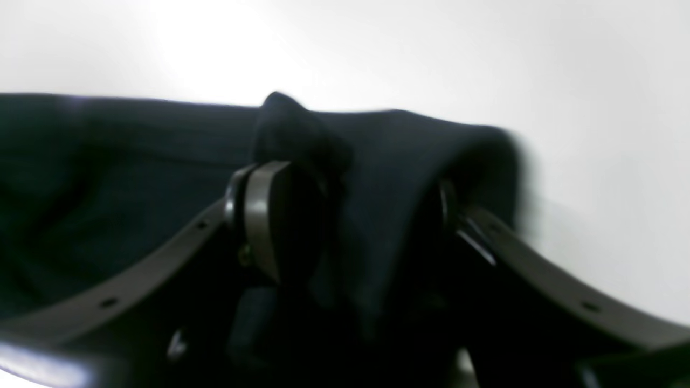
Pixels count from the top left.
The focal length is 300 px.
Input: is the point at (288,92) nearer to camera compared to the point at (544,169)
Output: No
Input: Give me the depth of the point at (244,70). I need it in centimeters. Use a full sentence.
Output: Looking through the camera, the point at (244,70) is about 17.9cm away.
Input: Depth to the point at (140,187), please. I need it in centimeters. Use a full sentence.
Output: The depth of the point at (140,187) is 15.6cm.
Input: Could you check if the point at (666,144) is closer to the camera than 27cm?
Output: Yes
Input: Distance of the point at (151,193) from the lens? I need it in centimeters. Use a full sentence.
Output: The camera is separated from the point at (151,193) by 15.6cm.
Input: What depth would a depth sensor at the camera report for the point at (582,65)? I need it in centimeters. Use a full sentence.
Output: Looking through the camera, the point at (582,65) is about 13.9cm away.
